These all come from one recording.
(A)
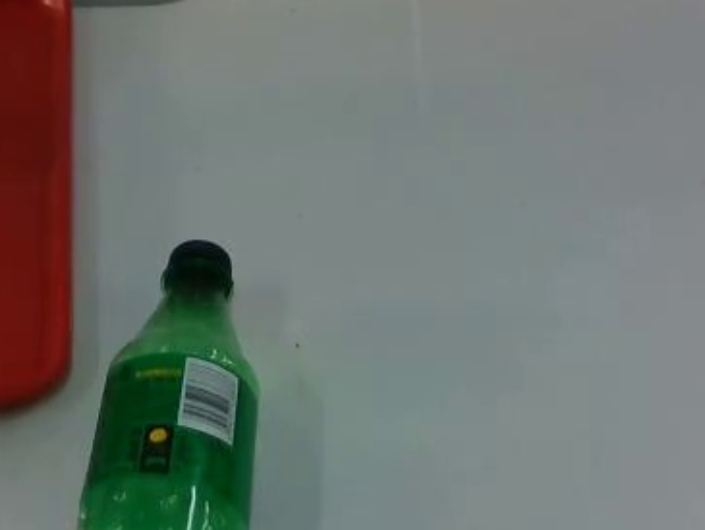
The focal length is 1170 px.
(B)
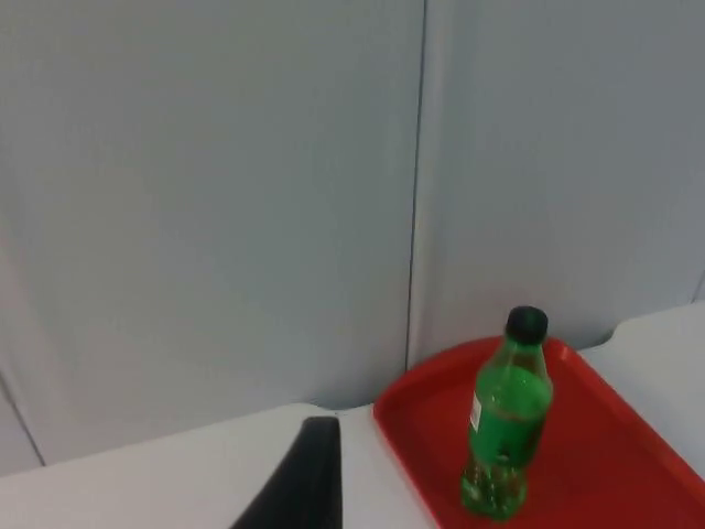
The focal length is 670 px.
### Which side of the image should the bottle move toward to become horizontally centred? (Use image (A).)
Right.

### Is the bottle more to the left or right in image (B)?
Right.

